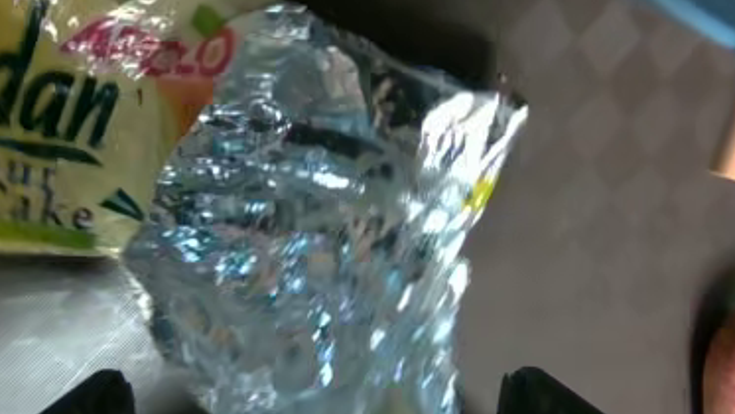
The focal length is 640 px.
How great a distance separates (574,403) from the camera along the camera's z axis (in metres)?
0.083

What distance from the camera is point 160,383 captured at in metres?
0.122

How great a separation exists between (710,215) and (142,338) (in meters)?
0.138

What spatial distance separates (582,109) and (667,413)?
0.098 m

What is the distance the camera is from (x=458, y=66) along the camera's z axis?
12.4cm

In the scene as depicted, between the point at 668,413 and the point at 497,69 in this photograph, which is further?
the point at 668,413

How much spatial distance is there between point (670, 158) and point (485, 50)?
0.059m

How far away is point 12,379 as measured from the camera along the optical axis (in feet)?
0.361

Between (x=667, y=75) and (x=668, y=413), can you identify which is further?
(x=668, y=413)

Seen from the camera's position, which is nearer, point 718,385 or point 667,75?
point 667,75

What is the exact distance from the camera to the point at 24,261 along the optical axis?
10.4cm

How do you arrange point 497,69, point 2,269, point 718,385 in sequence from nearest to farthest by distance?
point 2,269 → point 497,69 → point 718,385

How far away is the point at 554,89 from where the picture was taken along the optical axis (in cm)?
13.5

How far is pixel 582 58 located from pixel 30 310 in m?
0.117

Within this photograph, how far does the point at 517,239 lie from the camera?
0.474 feet

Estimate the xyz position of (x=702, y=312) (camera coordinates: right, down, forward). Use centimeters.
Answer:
(8.8, 2.8, 17.8)

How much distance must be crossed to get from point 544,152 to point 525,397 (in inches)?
2.50

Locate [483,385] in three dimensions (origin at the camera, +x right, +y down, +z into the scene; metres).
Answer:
(0.027, 0.042, 0.156)

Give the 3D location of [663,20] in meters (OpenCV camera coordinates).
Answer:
(0.063, -0.040, 0.141)

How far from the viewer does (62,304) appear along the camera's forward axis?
0.358ft

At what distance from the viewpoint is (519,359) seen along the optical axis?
6.19 inches

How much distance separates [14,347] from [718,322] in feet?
0.566

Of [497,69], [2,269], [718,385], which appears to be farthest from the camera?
[718,385]
